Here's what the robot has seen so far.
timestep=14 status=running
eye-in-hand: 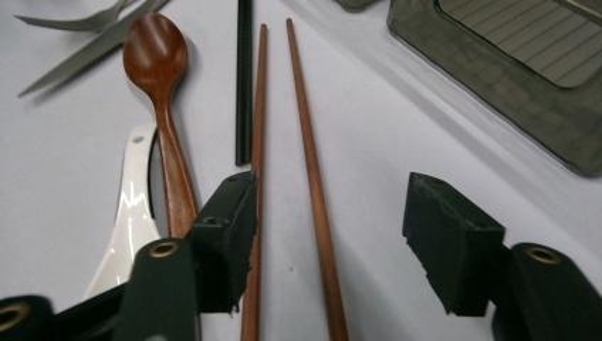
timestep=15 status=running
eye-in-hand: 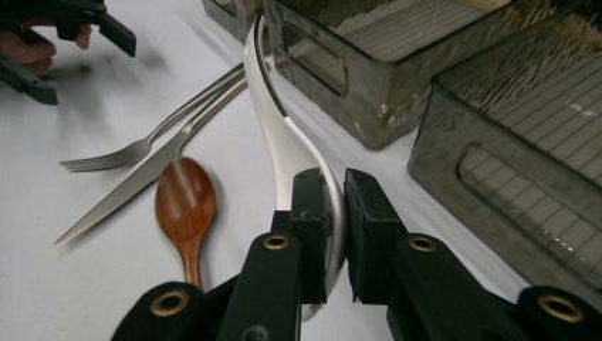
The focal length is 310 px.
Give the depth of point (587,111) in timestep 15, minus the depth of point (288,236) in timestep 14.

98 millimeters

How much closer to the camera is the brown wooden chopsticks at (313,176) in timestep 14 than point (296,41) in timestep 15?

93 millimeters

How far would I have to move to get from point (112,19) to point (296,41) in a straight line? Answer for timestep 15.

190 millimeters

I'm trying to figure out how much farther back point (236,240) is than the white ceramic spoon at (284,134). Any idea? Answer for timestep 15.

72 millimeters

